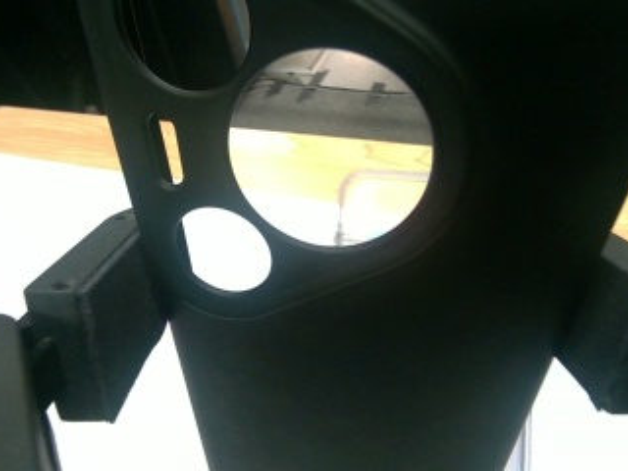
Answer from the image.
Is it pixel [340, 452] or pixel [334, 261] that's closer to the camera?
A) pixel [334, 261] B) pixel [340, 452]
A
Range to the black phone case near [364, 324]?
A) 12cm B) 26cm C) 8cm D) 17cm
C
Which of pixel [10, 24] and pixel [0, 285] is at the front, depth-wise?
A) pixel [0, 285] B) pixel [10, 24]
A
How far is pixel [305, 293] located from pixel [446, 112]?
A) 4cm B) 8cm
A
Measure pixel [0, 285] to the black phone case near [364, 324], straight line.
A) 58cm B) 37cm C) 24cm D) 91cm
B
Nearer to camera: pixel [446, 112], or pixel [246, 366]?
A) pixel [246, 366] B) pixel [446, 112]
B
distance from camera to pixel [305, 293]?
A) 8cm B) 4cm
A
